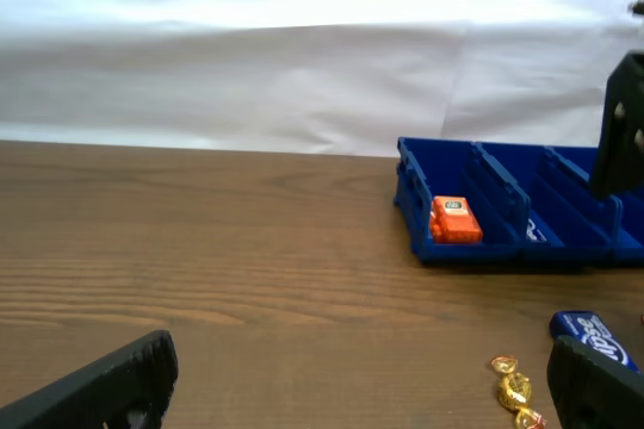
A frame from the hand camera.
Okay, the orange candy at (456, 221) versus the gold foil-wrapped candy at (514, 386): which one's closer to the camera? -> The gold foil-wrapped candy
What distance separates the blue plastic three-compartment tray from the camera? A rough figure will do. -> 485 mm
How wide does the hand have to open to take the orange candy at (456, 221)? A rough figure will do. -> 40 mm
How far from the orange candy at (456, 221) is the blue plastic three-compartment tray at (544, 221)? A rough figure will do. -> 166 mm
